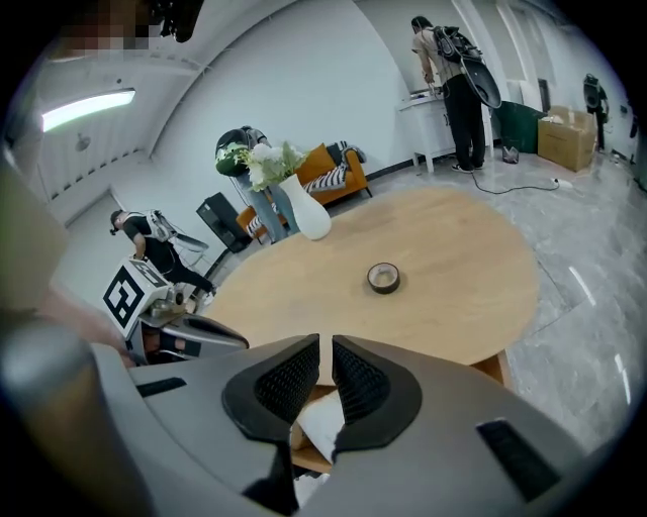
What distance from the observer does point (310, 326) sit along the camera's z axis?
0.27 metres

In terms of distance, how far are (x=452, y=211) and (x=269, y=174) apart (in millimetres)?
459

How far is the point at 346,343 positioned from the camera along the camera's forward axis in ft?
0.30

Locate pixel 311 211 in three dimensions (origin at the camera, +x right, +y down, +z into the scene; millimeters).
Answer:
(-36, -148, 431)

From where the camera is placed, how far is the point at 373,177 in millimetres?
1924

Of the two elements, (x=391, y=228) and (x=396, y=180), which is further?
(x=396, y=180)

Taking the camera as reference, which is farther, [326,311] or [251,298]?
[251,298]

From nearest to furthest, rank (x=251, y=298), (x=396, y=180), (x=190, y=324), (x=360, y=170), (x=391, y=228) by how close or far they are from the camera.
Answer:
(x=190, y=324), (x=391, y=228), (x=251, y=298), (x=360, y=170), (x=396, y=180)

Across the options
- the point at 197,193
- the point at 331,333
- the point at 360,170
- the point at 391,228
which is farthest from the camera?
the point at 197,193

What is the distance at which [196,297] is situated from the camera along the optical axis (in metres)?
2.26

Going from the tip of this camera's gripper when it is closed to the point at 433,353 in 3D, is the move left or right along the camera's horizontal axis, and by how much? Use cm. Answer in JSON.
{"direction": "right", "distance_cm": 14.3}

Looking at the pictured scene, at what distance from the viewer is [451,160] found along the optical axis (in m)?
1.37

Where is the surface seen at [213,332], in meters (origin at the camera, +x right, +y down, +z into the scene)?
(-0.158, 0.101, 0.180)

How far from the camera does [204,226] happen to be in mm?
2648

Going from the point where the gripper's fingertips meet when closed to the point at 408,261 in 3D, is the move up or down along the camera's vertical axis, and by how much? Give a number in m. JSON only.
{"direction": "up", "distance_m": 0.056}

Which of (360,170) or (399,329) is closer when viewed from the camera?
(399,329)

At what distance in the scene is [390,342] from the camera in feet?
0.62

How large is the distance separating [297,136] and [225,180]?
1.35m

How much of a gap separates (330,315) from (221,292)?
0.57 m

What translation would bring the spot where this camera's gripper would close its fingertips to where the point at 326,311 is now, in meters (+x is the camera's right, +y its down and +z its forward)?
(0.010, 0.040, 0.175)

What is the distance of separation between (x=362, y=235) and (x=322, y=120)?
2.01 meters

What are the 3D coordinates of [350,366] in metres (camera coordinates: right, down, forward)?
(0.016, 0.063, 0.082)

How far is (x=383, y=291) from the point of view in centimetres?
24.3

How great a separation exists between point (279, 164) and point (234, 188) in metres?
2.46

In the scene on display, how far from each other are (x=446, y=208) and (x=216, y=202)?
2893 millimetres

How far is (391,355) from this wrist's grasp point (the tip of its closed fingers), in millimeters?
55

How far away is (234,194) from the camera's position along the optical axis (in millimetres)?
2225
